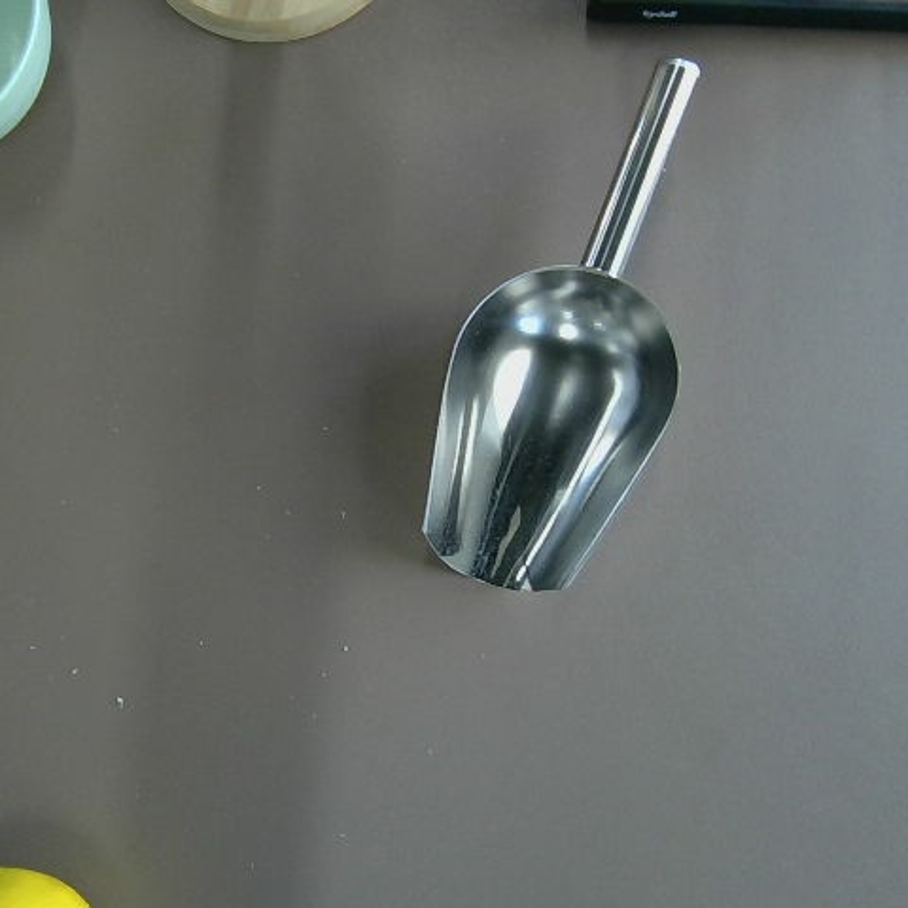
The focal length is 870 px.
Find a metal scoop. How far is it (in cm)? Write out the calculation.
Position in the image: (560, 386)
Edges: (488, 297), (670, 342)
Size in the image = sqrt((670 - 488)^2 + (342 - 297)^2) = 187 px
Real size: about 8.0 cm
Depth = focal length * real size / size in the image = 870 * 8.0 / 187 = 37.2 cm
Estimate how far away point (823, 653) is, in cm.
40.3
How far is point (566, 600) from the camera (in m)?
0.41
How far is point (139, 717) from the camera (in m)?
0.43
